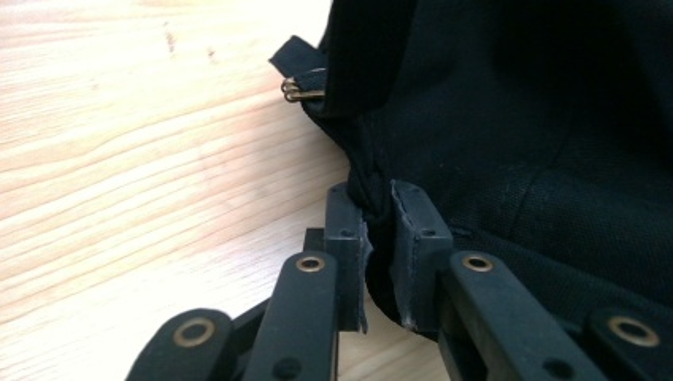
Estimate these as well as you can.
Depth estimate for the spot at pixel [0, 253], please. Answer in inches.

~5.3 inches

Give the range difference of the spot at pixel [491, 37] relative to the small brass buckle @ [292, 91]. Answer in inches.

~2.5 inches

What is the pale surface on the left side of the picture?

A wooden surface

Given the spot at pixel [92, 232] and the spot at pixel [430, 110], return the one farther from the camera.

The spot at pixel [430, 110]

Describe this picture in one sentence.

A black gripper is closed around the edge of a dark fabric item with a small metal buckle, which is lying on a light wooden surface.

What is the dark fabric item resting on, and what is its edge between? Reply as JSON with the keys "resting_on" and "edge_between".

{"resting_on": "light wooden surface", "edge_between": "gripper jaws"}

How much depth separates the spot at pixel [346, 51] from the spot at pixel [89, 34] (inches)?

~5.1 inches

